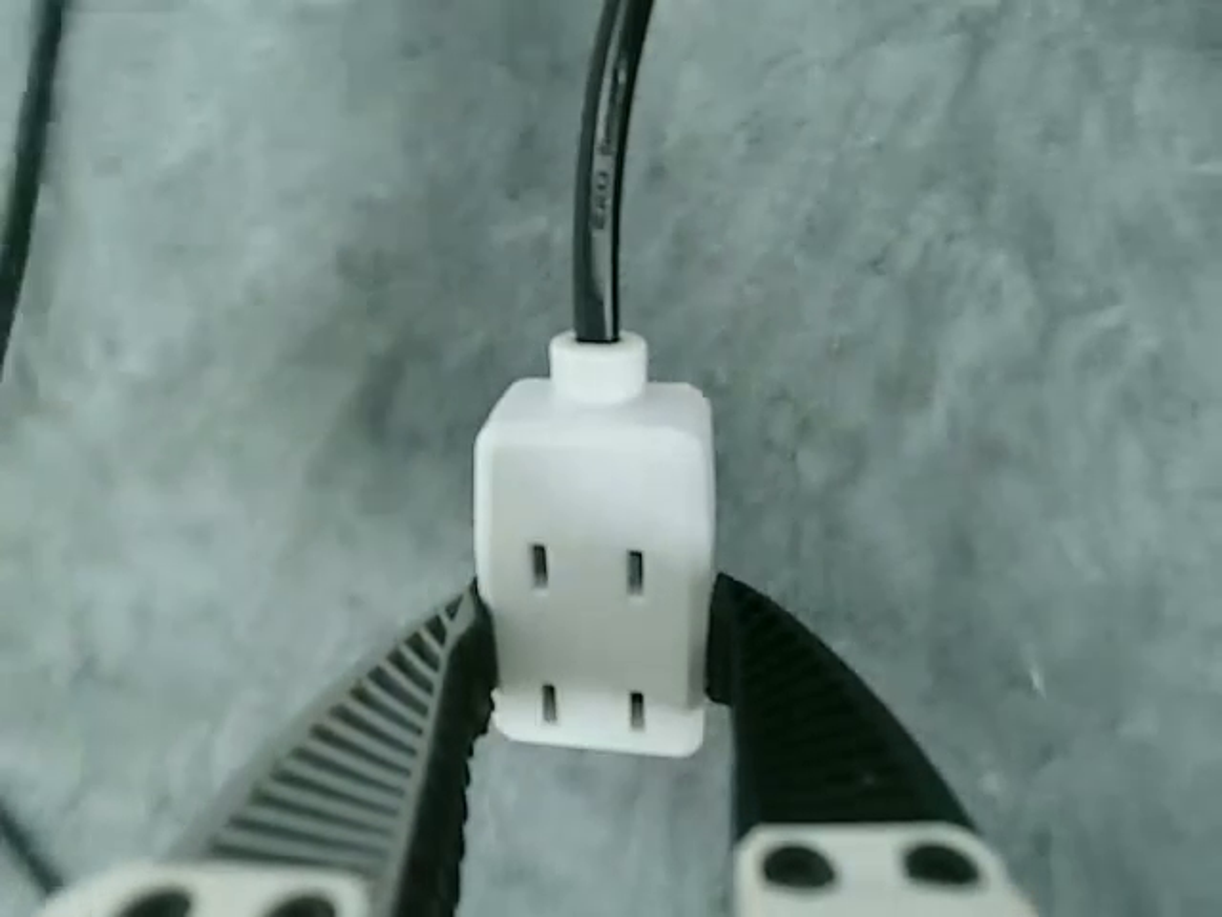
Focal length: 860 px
The span of the white two-prong plug at 596,507 along its longest direction is 5.6 centimetres.
The width across the white two-prong plug at 596,507 works out to 3.1 centimetres.
